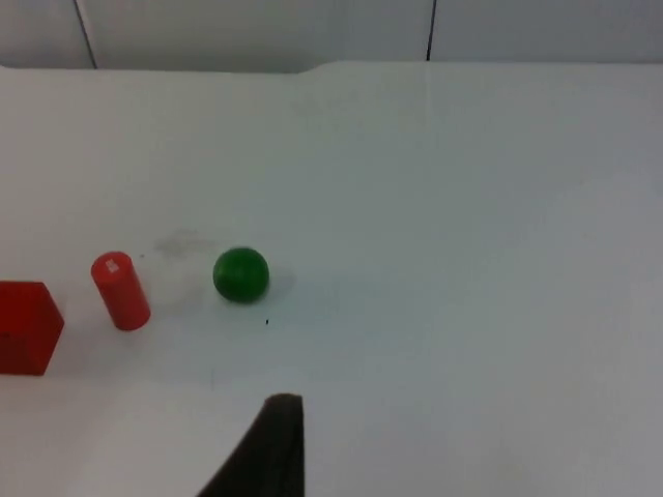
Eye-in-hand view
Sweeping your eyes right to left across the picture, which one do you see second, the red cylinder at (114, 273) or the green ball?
The red cylinder.
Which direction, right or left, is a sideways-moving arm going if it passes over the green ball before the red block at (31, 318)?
Left.
